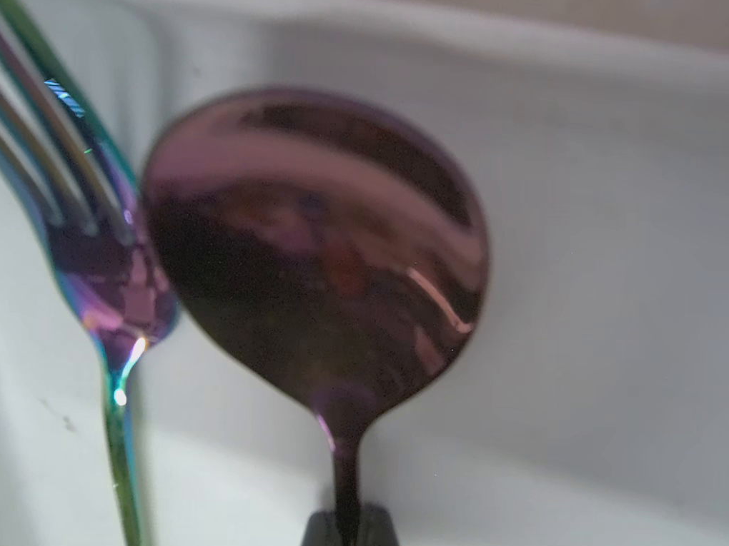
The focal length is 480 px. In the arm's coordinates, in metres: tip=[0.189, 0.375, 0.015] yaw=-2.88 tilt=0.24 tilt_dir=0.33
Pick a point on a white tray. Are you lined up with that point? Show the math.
White tray: pixel (717, 236)
Going straight down, the gripper lands at: (360, 507)
Error right in the image ≈ 0.042 m
Error up in the image ≈ 0.063 m
Image right, in the arm's axes = (cos(yaw), sin(yaw)) = (cos(-2.88), sin(-2.88)) = (-0.966, -0.259)
Image up, in the arm's axes = (-sin(yaw), cos(yaw)) = (0.259, -0.966)
Move = error right · image right + error up · image up = 0.042 · (-0.966, -0.259) + 0.063 · (0.259, -0.966) = (-0.024, -0.072) m
Goal = tip + move = (0.189, 0.375) + (-0.024, -0.072) = (0.165, 0.303) m
Distance to move = √((-0.024)² + (-0.072)²) = 0.076 m
Lined up (within 0.02 m)? 0.076 ≥ 0.02, so no
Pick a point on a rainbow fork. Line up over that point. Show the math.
Rainbow fork: pixel (116, 282)
Going straight down, the gripper lands at: (360, 507)
Error right in the image ≈ -0.034 m
Error up in the image ≈ 0.051 m
Image right, in the arm's axes = (cos(yaw), sin(yaw)) = (cos(-2.88), sin(-2.88)) = (-0.966, -0.259)
Image up, in the arm's axes = (-sin(yaw), cos(yaw)) = (0.259, -0.966)
Move = error right · image right + error up · image up = -0.034 · (-0.966, -0.259) + 0.051 · (0.259, -0.966) = (0.046, -0.040) m
Goal = tip + move = (0.189, 0.375) + (0.046, -0.040) = (0.235, 0.335) m
Distance to move = √(0.046² + (-0.040)²) = 0.061 m
Lined up to begin with (within 0.02 m)? 0.061 ≥ 0.02, so no
